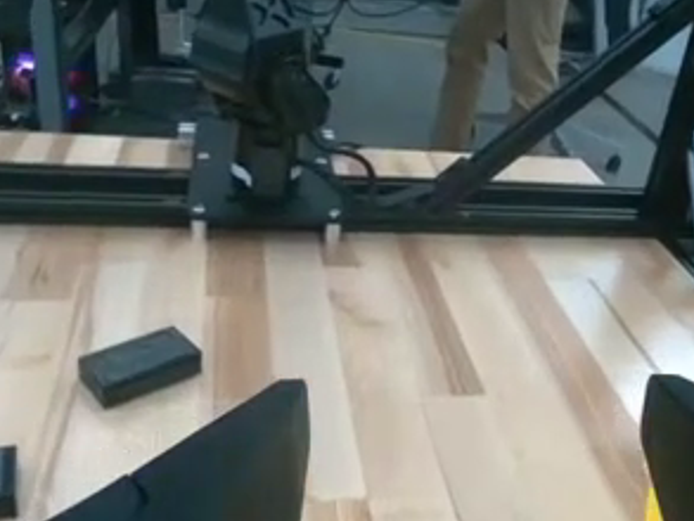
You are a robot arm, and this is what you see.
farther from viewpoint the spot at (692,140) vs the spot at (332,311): the spot at (692,140)
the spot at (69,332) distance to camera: 50.6 centimetres
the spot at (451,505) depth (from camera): 40.0 centimetres
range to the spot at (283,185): 64.1 centimetres
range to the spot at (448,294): 58.8 centimetres
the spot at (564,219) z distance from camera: 69.4 centimetres
